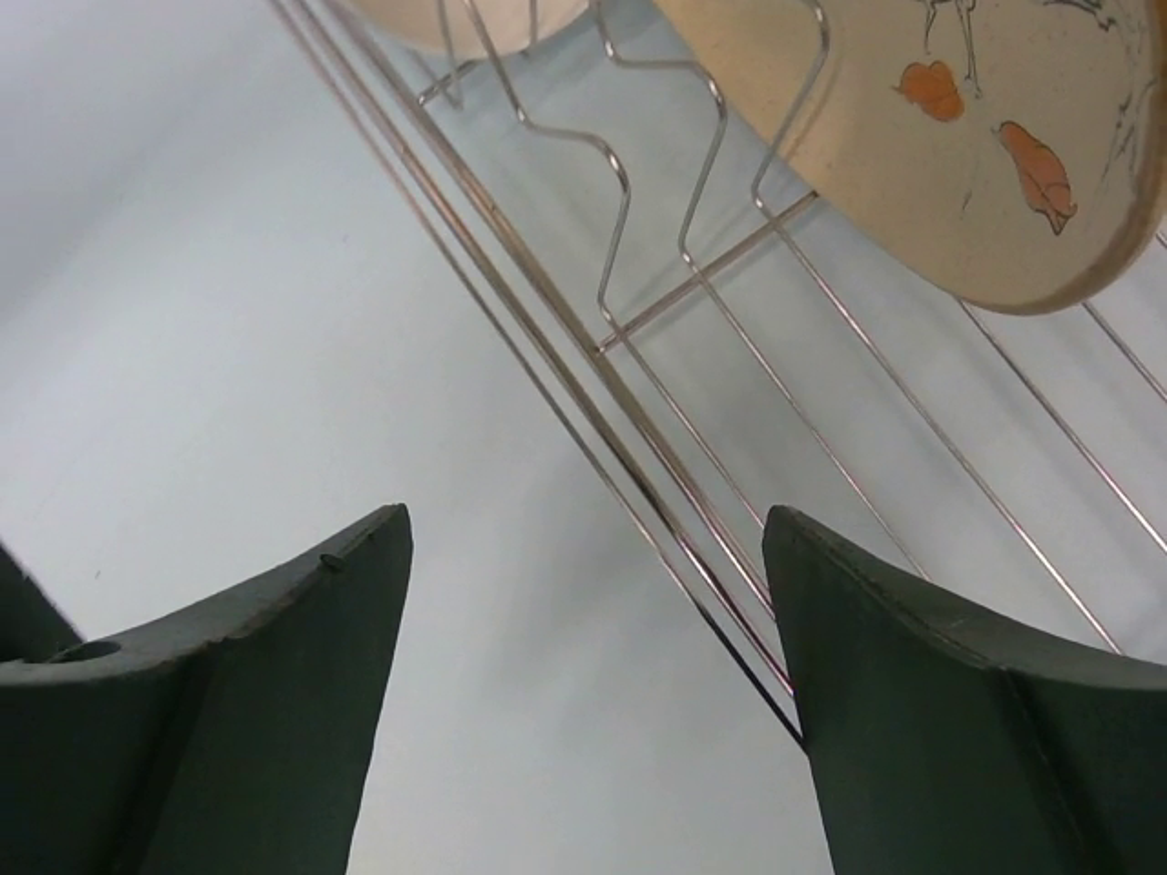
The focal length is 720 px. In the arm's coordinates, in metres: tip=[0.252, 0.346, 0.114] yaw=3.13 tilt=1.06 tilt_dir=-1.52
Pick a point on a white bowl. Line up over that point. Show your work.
White bowl: pixel (427, 37)
Where the gripper would land: (623, 538)
Gap right in the image ≈ -0.066 m
Gap up in the image ≈ 0.177 m
Image right, in the arm's axes = (cos(yaw), sin(yaw)) = (cos(3.13), sin(3.13)) = (-1.000, 0.012)
Image up, in the arm's axes = (-sin(yaw), cos(yaw)) = (-0.012, -1.000)
Move = gap right × image right + gap up × image up = -0.066 × (-1.000, 0.012) + 0.177 × (-0.012, -1.000) = (0.064, -0.178) m
Goal = tip + move = (0.252, 0.346) + (0.064, -0.178) = (0.316, 0.168) m
Distance to move = √(0.064² + (-0.178)²) = 0.189 m
Lined up already (within 0.02 m)? 0.189 ≥ 0.02, so no
